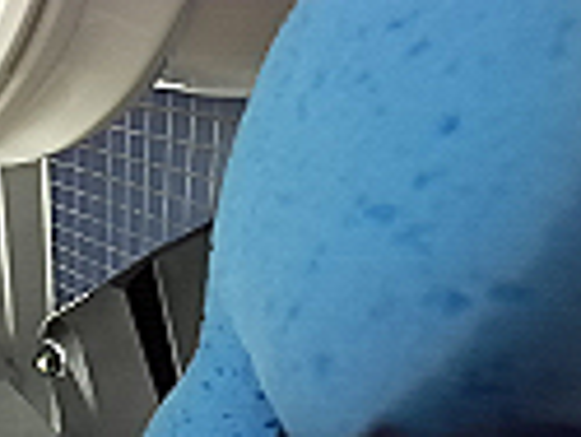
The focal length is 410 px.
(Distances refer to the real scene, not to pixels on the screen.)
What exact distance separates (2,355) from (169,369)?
75.4 centimetres

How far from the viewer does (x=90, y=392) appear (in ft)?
1.671

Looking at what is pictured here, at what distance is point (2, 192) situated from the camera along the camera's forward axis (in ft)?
2.782

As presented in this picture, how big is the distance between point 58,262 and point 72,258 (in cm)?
6.6

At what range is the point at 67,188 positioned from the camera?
89.2 centimetres

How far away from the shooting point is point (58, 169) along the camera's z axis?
892 millimetres

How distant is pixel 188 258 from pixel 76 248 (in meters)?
0.616

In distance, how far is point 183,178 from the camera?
2.413 ft

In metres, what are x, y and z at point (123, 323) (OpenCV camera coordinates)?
(-0.196, 0.123, 0.460)

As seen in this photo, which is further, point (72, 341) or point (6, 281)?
point (6, 281)

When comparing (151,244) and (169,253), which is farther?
(151,244)

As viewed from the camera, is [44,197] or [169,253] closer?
[169,253]

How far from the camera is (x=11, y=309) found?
93.4 centimetres

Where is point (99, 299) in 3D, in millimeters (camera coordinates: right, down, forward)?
(-231, 99, 474)

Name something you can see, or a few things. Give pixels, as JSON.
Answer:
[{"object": "sponge", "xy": [439, 211]}]

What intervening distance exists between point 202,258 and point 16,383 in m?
0.889

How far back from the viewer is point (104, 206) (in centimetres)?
85.0

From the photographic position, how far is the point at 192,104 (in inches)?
27.16
